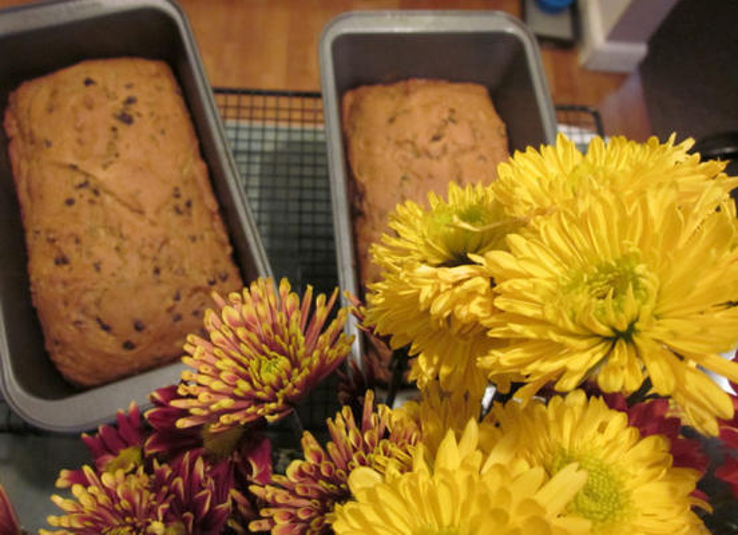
Checking the maroon chrysanthemum at (260,356) against the gray loaf pan at (439,59), the one with less depth is the maroon chrysanthemum.
The depth of the loaf of bread at (412,157) is 556 millimeters.
In camera coordinates, the browned bread crust at (114,216) has a depth of 500 millimeters.
From the lens, the spot at (500,40) is about 572 millimeters away.
In the real scene, the loaf of bread at (412,157) and the maroon chrysanthemum at (260,356) are separated by 294 millimeters, point to point.
The camera is separated from the spot at (432,145) by 559 millimeters.
Of the spot at (126,237) and the spot at (289,317), the lower depth value goes to the spot at (289,317).
